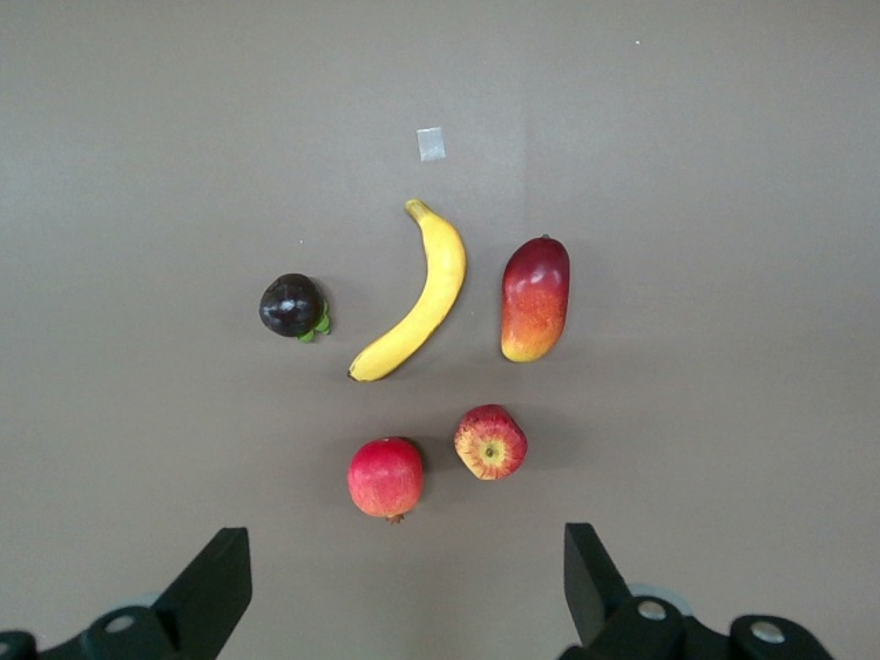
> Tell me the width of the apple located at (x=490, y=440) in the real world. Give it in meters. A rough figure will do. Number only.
0.07
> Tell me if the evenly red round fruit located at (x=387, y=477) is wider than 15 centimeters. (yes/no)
No.
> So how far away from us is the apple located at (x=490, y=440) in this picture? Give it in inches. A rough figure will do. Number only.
20
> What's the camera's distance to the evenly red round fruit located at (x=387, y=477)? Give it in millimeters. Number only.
519
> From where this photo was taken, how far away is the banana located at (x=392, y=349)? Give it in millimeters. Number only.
524
